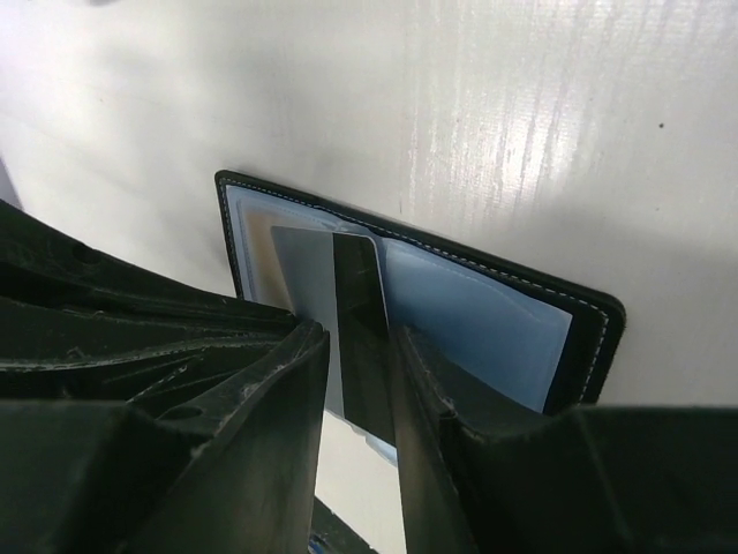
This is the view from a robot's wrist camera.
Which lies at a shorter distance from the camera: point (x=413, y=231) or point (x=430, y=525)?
point (x=430, y=525)

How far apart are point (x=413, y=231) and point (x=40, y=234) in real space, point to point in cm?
11.6

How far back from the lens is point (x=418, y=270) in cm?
13.5

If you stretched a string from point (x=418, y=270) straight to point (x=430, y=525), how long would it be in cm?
7.7

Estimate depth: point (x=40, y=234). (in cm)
14.0

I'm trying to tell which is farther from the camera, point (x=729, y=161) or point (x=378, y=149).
point (x=378, y=149)

